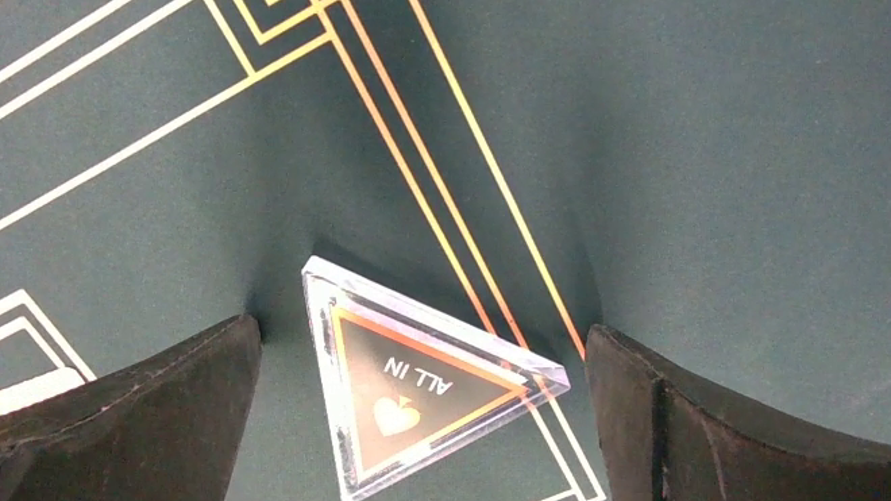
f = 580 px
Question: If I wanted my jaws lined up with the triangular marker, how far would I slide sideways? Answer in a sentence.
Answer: Centering the tool tip on the triangular marker calls for a sideways translation of 0.002 m right.

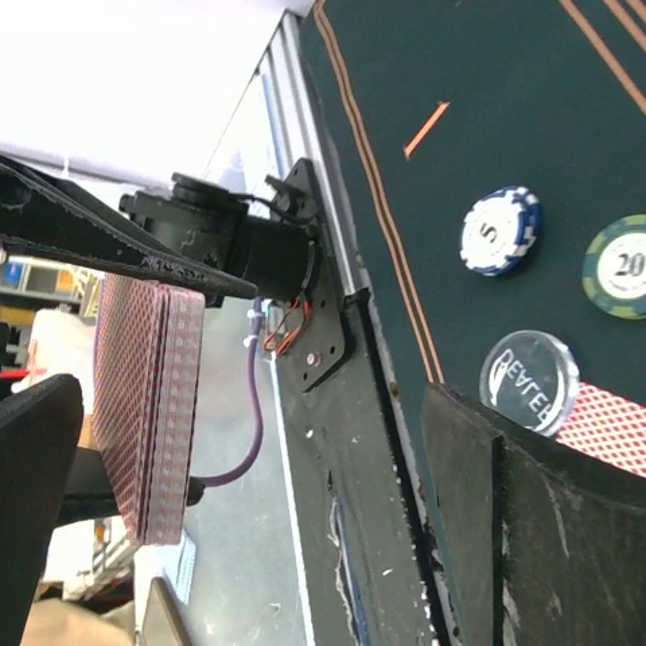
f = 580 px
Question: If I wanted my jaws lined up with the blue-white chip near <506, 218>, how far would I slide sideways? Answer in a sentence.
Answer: Centering the tool tip on the blue-white chip near <506, 218> calls for a sideways translation of 0.117 m right.

